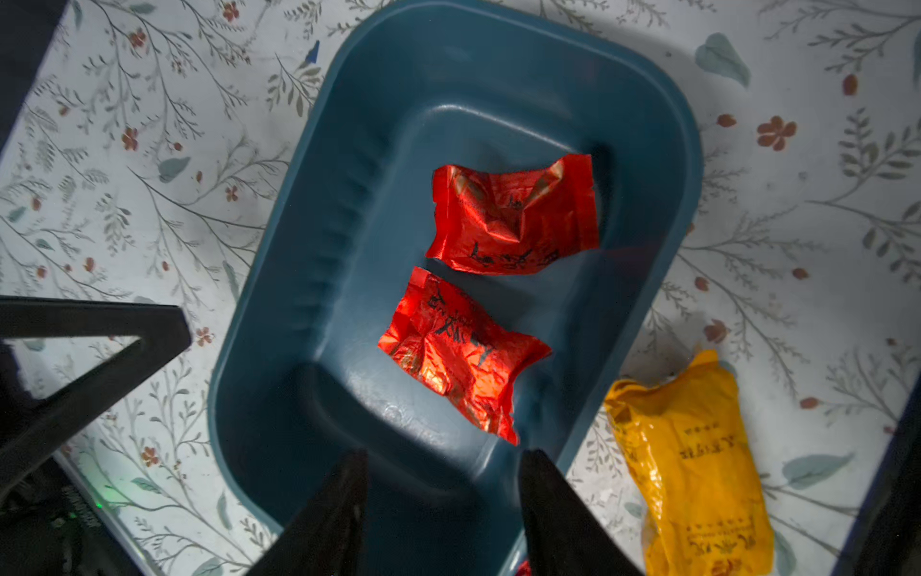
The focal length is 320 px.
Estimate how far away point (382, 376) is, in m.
0.215
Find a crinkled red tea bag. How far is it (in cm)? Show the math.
Pixel: (516, 221)
Edges: (436, 224), (595, 210)
Apparent size = √((595 - 436)² + (224 - 210)²) = 160 px
Real size ≈ 8.3 cm
Depth = focal length × real size / apparent size = 320 × 8.3 / 160 = 16.6 cm
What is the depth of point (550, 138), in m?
0.191
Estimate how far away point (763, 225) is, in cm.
17.2
